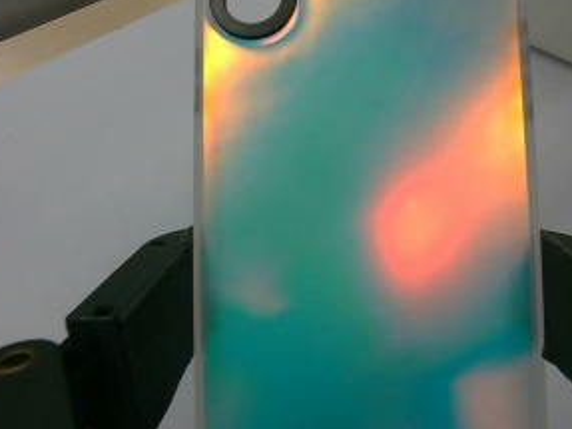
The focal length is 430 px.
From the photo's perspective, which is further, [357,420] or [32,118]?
[32,118]

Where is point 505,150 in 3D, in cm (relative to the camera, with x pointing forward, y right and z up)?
(7.7, 4.1, 1.2)

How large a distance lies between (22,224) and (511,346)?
0.24 metres

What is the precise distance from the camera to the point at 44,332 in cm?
20.0

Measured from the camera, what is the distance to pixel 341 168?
0.08 m

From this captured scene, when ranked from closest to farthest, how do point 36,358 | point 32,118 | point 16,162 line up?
point 36,358, point 16,162, point 32,118

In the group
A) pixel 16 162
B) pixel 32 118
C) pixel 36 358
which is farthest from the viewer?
pixel 32 118

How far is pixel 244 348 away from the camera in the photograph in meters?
0.08

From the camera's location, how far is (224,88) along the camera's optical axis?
8.3 centimetres

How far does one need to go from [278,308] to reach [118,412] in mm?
30

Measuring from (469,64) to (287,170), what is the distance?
39mm

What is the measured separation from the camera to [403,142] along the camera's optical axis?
0.08 metres

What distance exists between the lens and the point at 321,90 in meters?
0.08

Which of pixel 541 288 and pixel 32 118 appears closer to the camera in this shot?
pixel 541 288

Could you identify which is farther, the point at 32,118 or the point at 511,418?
the point at 32,118

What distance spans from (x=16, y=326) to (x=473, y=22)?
0.22 m

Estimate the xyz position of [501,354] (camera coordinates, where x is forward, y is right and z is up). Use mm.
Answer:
(77, 41, -26)

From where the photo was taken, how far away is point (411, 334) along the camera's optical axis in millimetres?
76

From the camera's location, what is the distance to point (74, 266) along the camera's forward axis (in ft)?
0.72

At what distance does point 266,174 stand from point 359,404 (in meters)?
0.04

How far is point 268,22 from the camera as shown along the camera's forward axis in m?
0.08

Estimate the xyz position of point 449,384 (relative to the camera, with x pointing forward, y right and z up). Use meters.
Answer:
(0.077, 0.030, -0.031)

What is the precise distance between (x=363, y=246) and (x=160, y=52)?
0.986 feet
